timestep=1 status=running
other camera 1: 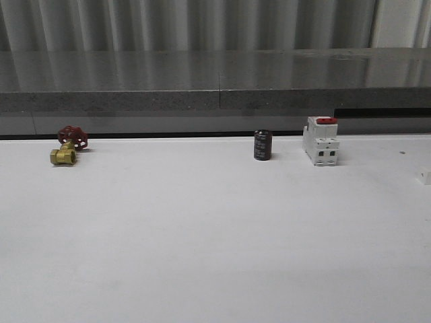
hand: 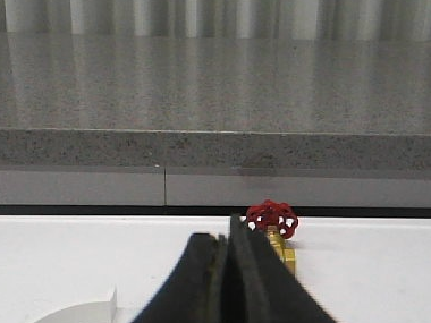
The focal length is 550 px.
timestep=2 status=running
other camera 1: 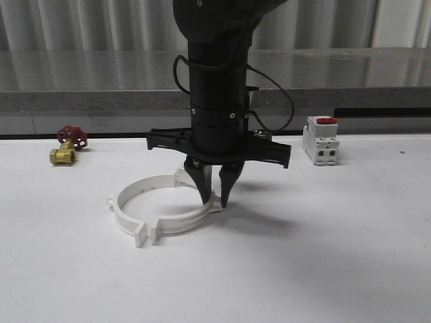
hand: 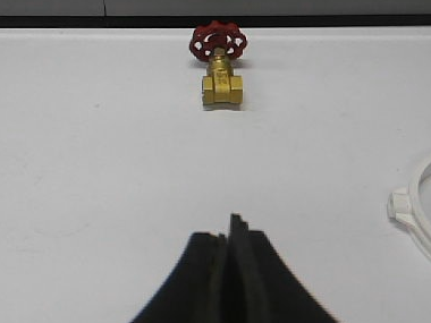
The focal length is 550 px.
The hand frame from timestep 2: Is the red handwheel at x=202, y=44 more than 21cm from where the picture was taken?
yes

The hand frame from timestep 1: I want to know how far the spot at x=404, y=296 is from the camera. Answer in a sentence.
Looking through the camera, the spot at x=404, y=296 is about 46.9cm away.

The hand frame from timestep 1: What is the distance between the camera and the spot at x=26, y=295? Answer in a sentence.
Measured from the camera, the spot at x=26, y=295 is 47.1cm away.

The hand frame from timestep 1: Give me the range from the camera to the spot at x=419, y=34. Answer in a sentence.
The spot at x=419, y=34 has a depth from the camera of 111.4cm.

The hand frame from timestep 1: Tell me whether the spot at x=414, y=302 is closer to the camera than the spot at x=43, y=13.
yes

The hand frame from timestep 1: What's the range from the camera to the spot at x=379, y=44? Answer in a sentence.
The distance between the lens and the spot at x=379, y=44 is 107.2cm.

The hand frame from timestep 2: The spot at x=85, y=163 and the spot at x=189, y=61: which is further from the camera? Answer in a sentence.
Between the spot at x=189, y=61 and the spot at x=85, y=163, the one that lies farther from the camera is the spot at x=189, y=61.

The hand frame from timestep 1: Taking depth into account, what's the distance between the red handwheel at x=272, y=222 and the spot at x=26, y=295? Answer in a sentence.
A string stretched from the red handwheel at x=272, y=222 to the spot at x=26, y=295 would measure 22.5cm.

